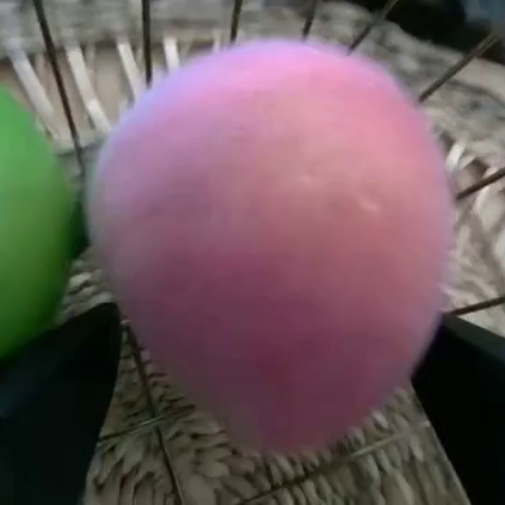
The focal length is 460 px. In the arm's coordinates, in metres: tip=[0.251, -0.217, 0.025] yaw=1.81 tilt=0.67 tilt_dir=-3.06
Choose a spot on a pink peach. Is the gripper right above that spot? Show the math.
Pink peach: pixel (274, 230)
Spot straight below the gripper: (275, 331)
Error right in the image ~ -0.010 m
Error up in the image ~ 0.008 m
Image right, in the arm's axes = (cos(yaw), sin(yaw)) = (cos(1.81), sin(1.81)) = (-0.237, 0.972)
Image up, in the arm's axes = (-sin(yaw), cos(yaw)) = (-0.972, -0.237)
Move = error right * image right + error up * image up = -0.010 * (-0.237, 0.972) + 0.008 * (-0.972, -0.237) = (-0.005, -0.012) m
Target = tip + move = (0.251, -0.217) + (-0.005, -0.012) = (0.246, -0.229) m
Distance to move = sqrt((-0.005)**2 + (-0.012)**2) = 0.013 m
Lined up (within 0.02 m)? 0.013 < 0.02, so yes
